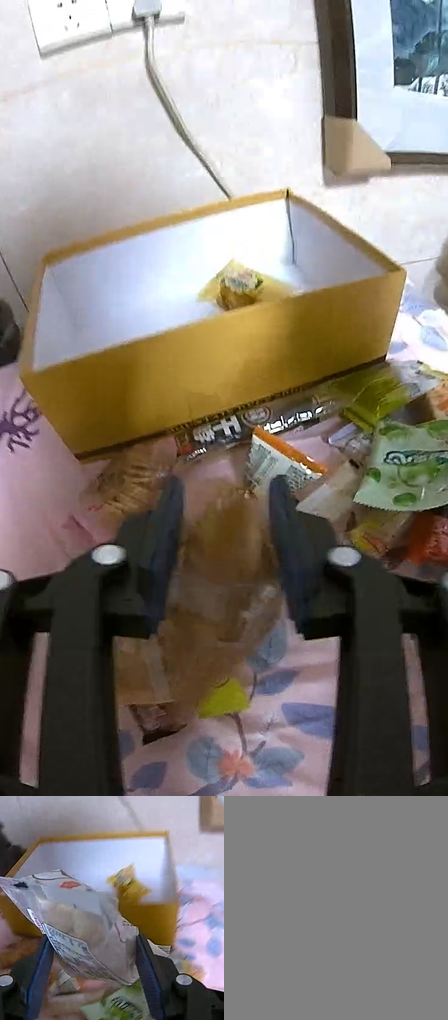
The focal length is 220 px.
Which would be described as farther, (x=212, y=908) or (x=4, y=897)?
(x=212, y=908)

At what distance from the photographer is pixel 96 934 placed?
10.5 centimetres

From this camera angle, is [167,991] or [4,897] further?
[4,897]

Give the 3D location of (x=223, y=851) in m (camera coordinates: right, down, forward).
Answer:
(0.289, -0.136, 0.486)

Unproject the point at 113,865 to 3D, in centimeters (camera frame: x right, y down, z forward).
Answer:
(0.5, -10.3, 51.4)

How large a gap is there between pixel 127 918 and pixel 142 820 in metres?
0.280

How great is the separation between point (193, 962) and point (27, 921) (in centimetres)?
29.9

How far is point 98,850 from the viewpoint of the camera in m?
0.493

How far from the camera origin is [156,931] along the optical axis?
32.6cm

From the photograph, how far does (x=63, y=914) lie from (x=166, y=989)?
59mm

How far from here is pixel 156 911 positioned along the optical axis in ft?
0.964

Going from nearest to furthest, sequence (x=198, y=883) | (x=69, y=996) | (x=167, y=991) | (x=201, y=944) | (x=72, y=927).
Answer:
(x=167, y=991) < (x=72, y=927) < (x=69, y=996) < (x=201, y=944) < (x=198, y=883)

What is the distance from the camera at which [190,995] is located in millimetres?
69

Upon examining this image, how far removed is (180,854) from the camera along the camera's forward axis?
520 mm

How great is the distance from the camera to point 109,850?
0.488m

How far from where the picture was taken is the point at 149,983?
88 millimetres

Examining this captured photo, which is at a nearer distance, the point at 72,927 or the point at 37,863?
the point at 72,927

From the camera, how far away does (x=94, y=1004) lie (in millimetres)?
283

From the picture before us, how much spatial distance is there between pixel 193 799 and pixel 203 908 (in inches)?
9.42

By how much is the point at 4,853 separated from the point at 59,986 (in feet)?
1.301

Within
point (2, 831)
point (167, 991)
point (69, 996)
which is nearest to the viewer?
point (167, 991)

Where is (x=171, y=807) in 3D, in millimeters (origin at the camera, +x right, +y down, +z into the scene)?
(141, -223, 441)

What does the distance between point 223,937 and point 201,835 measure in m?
0.255
